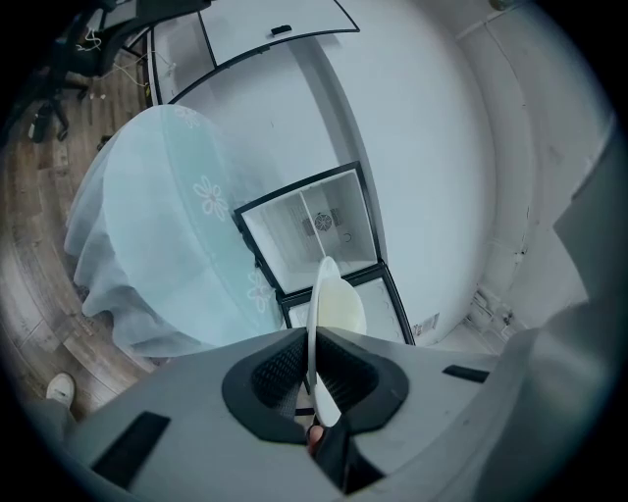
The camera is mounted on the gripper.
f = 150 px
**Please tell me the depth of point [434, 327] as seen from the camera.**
I'd say 1.689 m.

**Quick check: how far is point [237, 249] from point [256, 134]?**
approx 0.801 m

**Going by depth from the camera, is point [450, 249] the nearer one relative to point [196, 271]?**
No.

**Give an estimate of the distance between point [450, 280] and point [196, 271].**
About 2.084 m.

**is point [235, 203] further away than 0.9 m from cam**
No.

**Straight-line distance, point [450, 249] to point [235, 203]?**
Straight line: 1.727 m.

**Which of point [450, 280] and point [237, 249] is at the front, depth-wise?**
Point [237, 249] is nearer the lens.

